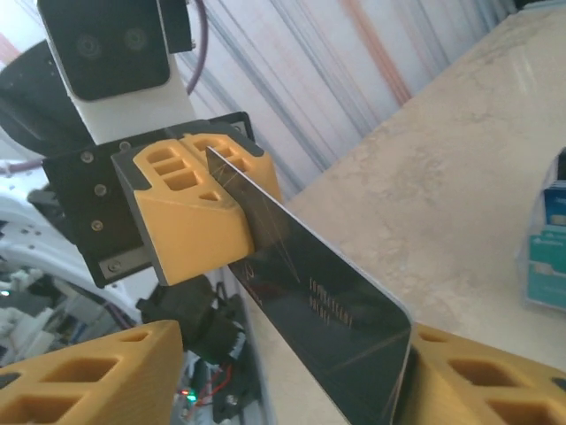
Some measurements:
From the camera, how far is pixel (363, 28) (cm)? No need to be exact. 68 cm.
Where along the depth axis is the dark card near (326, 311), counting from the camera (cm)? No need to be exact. 8 cm.
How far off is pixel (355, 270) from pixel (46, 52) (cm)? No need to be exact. 21 cm.
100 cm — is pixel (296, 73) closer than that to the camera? Yes.
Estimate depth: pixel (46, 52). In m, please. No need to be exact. 0.19 m.
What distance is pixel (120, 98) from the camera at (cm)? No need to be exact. 15 cm.
